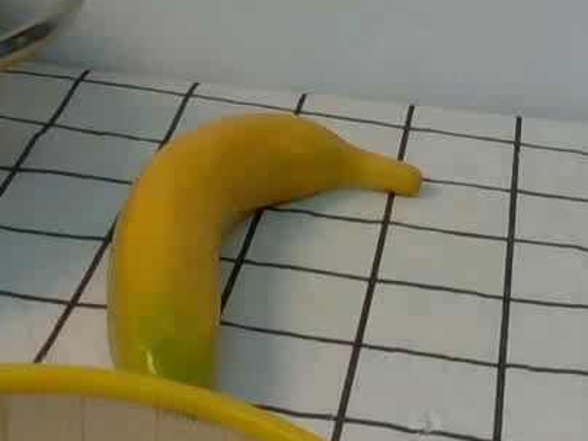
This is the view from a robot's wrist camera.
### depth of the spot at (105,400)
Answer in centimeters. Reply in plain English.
Its depth is about 32.5 centimetres.

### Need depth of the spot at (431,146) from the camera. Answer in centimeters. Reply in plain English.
Close to 56.1 centimetres.

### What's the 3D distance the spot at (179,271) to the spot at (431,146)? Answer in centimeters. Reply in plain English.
Best guess: 18.3 centimetres.

